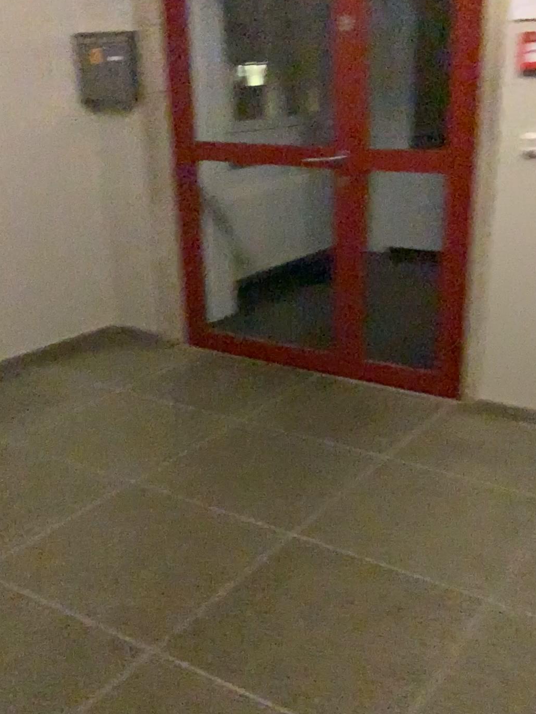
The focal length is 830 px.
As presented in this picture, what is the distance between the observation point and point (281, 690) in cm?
205

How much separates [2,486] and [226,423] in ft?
3.14

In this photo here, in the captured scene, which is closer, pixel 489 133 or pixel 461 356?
pixel 489 133

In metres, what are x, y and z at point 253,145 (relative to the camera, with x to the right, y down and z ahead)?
(-0.07, -1.06, 4.21)

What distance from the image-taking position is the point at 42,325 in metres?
4.47

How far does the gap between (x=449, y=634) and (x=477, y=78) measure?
219 cm

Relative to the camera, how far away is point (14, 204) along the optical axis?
4252mm

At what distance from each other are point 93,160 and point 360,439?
215 centimetres

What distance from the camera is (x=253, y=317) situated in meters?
4.91

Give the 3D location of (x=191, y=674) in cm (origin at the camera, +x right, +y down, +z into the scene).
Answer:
(-20, 81, 211)

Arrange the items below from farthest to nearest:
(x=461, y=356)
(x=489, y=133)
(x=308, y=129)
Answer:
(x=308, y=129), (x=461, y=356), (x=489, y=133)

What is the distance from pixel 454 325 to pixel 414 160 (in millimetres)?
733

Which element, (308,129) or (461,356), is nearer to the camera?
(461,356)

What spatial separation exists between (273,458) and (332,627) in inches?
42.4

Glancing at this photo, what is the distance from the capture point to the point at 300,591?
2437mm

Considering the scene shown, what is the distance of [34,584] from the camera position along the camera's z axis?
2522 millimetres

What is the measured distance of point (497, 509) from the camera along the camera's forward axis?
2.83 metres

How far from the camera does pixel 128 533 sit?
2789 mm

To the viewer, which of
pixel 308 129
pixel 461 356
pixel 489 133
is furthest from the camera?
pixel 308 129

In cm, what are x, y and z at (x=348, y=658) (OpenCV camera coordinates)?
(21, 79, 214)

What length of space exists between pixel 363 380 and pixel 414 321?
74 cm

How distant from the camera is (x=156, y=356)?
444cm
